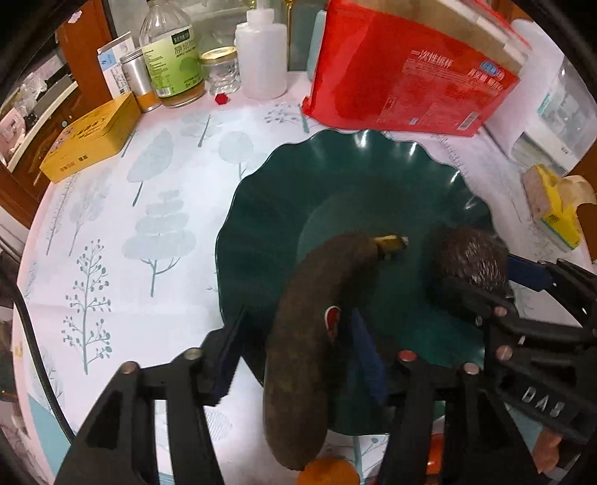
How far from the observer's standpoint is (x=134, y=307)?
14.3cm

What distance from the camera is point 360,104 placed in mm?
185

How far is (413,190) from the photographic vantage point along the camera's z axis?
0.604ft

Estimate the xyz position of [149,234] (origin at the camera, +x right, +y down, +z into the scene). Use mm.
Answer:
(-126, -15, 167)

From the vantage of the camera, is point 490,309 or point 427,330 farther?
point 427,330

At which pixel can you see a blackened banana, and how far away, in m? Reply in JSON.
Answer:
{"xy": [313, 328], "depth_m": 0.098}

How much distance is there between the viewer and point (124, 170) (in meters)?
0.198

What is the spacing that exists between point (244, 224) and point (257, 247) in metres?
0.018

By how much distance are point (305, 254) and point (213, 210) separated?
0.274 feet

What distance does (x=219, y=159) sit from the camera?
7.88 inches

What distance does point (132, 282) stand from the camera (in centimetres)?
15.0

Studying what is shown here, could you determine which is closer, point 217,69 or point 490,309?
point 490,309

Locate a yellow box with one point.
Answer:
[89,137]

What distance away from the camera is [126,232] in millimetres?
167

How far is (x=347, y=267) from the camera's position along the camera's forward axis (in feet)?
0.390

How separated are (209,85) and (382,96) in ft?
0.822

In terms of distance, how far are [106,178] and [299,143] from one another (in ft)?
0.764

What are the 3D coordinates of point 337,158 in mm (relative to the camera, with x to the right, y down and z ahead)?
(34, -81, 182)

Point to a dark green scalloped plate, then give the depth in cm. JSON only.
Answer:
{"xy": [335, 179], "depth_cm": 18.3}

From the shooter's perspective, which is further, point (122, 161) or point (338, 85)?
point (122, 161)
